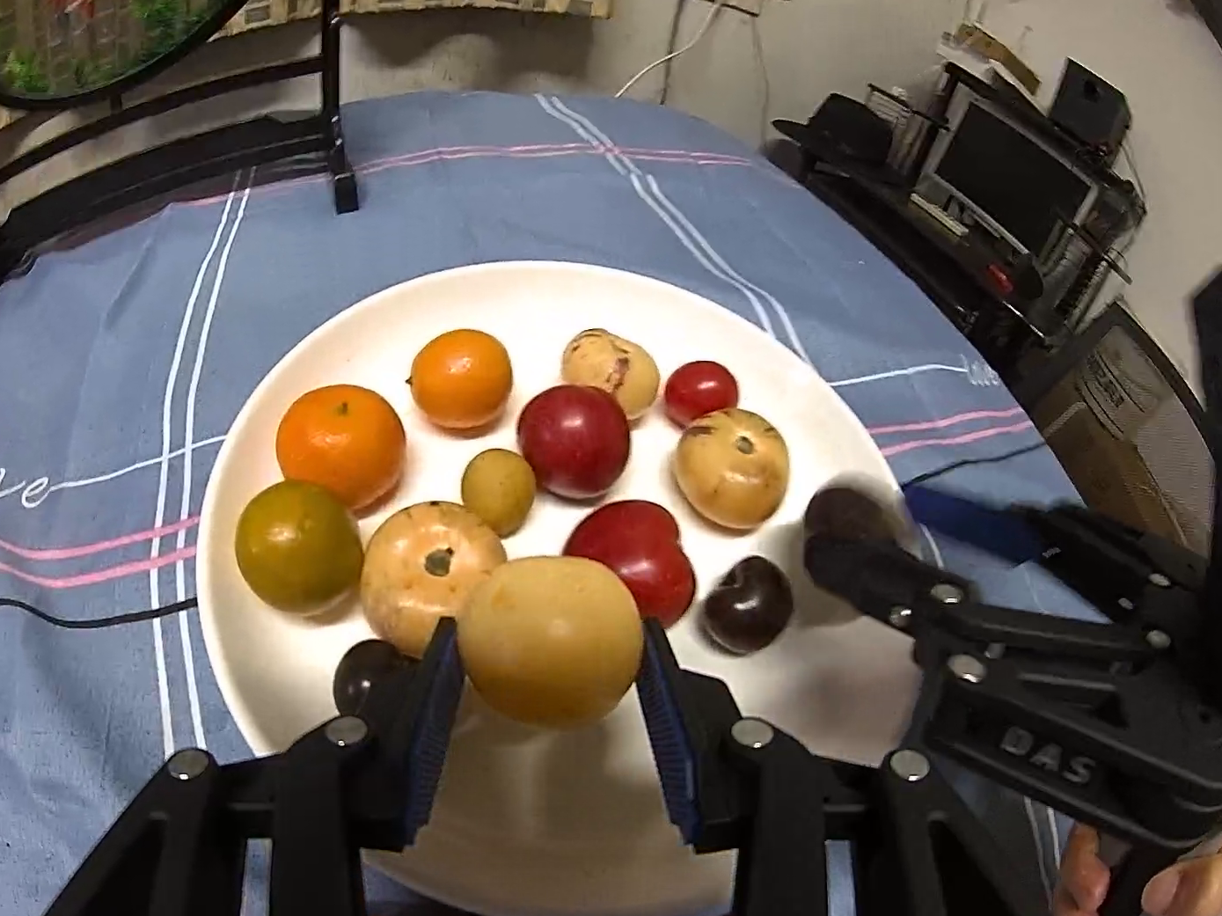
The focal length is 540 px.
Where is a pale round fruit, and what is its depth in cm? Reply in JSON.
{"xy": [548, 633], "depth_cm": 9.5}
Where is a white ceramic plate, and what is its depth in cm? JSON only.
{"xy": [548, 828], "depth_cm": 13.1}
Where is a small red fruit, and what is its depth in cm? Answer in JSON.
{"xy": [700, 387], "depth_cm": 20.7}
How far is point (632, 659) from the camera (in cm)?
10.1
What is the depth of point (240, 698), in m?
0.116
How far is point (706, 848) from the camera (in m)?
0.061
